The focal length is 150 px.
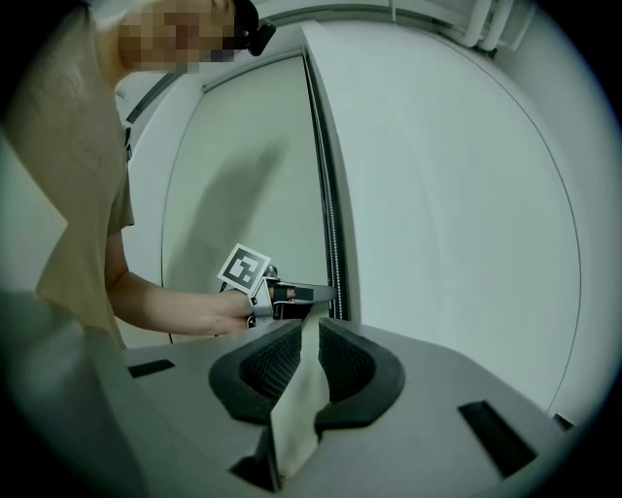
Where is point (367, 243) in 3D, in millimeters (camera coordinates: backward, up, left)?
(-145, 5, -59)

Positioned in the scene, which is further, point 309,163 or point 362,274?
point 309,163

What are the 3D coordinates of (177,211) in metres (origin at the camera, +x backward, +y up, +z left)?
(-0.498, 0.157, 0.570)

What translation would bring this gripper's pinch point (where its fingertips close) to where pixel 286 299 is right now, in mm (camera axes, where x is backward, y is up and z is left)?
(-119, -28, 31)

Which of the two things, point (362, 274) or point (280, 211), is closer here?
point (362, 274)

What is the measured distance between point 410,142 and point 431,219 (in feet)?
0.359

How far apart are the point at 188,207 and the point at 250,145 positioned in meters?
0.349

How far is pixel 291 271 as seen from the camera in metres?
0.372

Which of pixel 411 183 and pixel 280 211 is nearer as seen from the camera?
pixel 411 183

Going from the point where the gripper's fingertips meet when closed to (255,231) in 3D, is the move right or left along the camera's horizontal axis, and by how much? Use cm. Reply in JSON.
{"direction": "left", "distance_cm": 14.9}

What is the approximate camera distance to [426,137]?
144 millimetres

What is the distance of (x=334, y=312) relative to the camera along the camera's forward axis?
0.923ft

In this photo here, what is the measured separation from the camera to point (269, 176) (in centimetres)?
42.6

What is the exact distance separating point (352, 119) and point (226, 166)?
1.622 ft

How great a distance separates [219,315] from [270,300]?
8.0 centimetres

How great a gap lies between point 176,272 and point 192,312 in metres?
0.466

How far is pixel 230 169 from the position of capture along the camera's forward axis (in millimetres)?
463

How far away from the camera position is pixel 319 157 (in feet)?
1.142

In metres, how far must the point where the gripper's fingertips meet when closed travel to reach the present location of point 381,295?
0.085

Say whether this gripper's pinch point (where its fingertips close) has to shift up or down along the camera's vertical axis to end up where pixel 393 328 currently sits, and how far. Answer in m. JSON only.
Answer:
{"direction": "down", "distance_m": 0.030}

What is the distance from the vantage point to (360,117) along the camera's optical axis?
0.537ft

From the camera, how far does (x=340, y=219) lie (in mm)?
304

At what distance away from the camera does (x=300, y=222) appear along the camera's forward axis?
38.1 cm

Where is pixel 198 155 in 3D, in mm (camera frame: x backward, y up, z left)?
(-517, 430, 513)

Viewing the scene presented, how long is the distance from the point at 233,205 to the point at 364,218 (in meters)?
0.432
